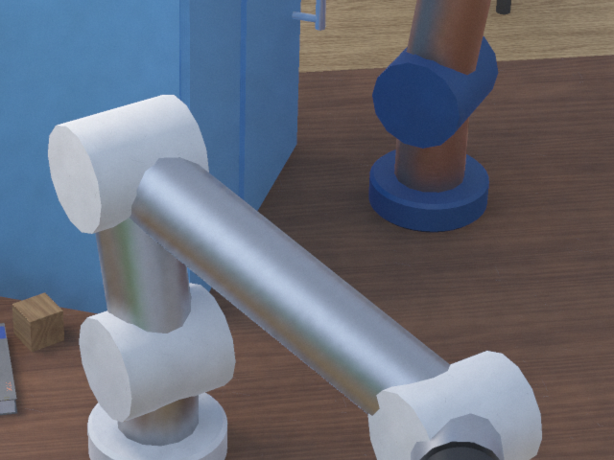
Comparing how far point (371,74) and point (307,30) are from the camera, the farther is point (307,30).
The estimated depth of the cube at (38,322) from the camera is 2.08 meters.
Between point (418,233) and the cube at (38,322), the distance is 0.43 meters.
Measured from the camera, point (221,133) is 2.13 meters away.
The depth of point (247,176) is 2.24 meters.
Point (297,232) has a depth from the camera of 2.28 meters.
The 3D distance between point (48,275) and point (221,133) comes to 0.22 meters.
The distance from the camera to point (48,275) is 2.14 meters.
